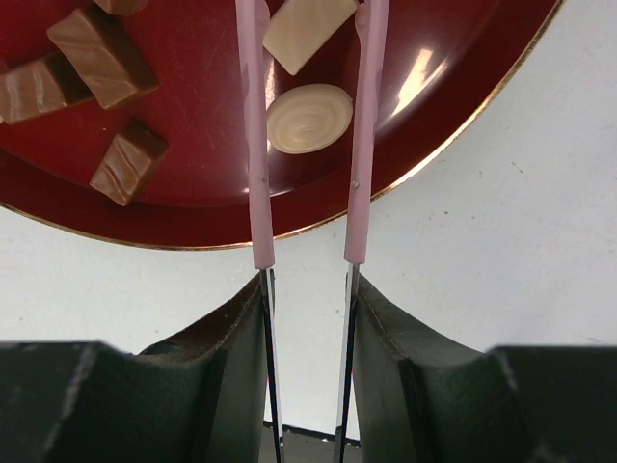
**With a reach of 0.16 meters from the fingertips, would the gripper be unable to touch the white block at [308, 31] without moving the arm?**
No.

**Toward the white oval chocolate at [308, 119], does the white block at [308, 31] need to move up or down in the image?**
Down.

